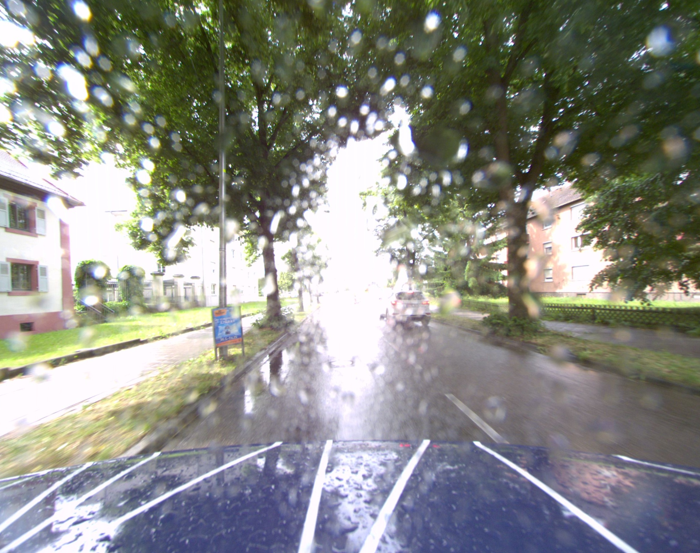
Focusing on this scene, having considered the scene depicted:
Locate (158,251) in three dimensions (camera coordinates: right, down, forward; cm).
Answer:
(-895, -113, 1285)

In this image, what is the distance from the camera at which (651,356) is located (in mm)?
6439

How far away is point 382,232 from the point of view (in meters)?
22.2

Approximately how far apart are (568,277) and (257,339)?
30.8 metres

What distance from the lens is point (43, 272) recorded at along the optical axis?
543 inches

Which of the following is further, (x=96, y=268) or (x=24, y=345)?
(x=96, y=268)

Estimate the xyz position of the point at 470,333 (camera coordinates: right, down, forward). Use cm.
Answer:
(454, 222, 1118)

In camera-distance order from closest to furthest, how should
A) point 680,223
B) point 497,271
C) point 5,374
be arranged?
1. point 5,374
2. point 680,223
3. point 497,271

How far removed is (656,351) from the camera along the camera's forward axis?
23.7 feet

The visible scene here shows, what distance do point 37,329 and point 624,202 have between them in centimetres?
2821

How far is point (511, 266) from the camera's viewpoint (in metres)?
9.38

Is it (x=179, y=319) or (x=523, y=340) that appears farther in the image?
(x=179, y=319)

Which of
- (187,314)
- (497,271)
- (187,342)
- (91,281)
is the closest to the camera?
(187,342)

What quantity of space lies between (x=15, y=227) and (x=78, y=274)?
4.18 m

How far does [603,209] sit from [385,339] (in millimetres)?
11576

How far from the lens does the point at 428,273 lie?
22.7m

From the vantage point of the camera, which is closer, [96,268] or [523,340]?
[523,340]

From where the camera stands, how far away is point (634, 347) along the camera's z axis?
776 cm

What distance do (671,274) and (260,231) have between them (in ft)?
55.6

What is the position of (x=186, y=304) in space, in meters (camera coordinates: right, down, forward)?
(-16.54, 2.84, 27.56)

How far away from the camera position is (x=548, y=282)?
31.5 m

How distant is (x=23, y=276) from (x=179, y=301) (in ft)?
41.2

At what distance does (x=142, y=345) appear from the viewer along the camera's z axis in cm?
841
